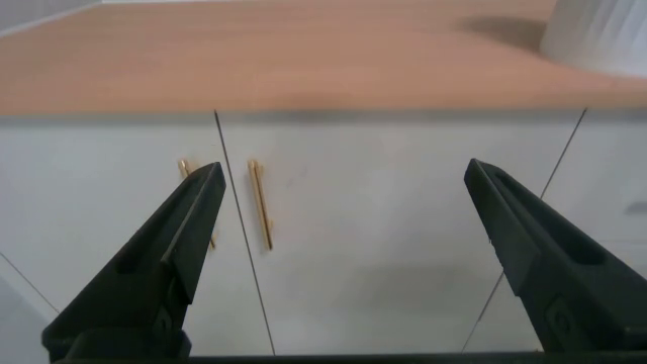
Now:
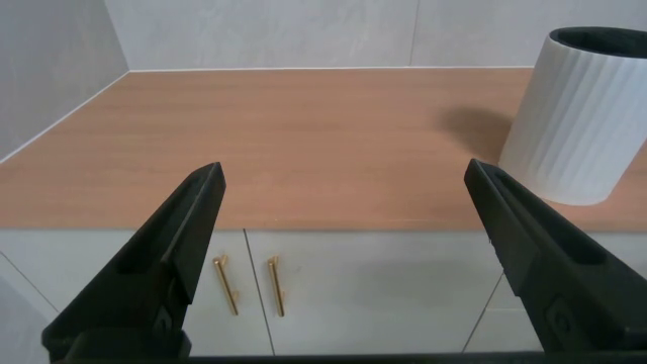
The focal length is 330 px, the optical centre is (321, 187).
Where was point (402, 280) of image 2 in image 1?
[422, 198]
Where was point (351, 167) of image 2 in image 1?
[354, 56]
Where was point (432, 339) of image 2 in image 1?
[455, 290]
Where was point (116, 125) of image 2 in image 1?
[78, 41]
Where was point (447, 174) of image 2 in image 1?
[476, 58]
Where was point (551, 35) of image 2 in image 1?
out of view
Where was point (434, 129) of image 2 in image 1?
[453, 31]
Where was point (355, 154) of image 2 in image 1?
[359, 47]
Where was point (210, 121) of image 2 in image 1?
[188, 34]
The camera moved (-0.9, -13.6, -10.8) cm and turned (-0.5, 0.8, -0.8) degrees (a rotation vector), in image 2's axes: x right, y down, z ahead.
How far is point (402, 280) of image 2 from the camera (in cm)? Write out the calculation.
In image 1: (422, 198)
Lens distortion: small
Corrected for the turn = (422, 198) rotated by (0.5, -0.8, 0.8) degrees = (417, 196)
Disparity in y = 196 - 280 = -84 px
Pixels from centre = 196 - 187 = 9 px
Depth = (focal length * move down - pixels from centre * move ahead) / disparity = (330 * (-13.6) - 9 * (-10.8)) / (-84) = (-4488 - (-97.2)) / (-84) = -4390.8 / (-84) = 52.3 cm
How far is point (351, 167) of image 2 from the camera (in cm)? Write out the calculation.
In image 1: (354, 56)
Lens distortion: small
Corrected for the turn = (354, 56) rotated by (0.5, -0.8, 0.8) degrees = (351, 53)
Disparity in y = 53 - 167 = -114 px
Pixels from centre = 53 - 187 = -134 px
Depth = (focal length * move down - pixels from centre * move ahead) / disparity = (330 * (-13.6) - (-134) * (-10.8)) / (-114) = (-4488 - 1447.2) / (-114) = -5935.2 / (-114) = 52.1 cm
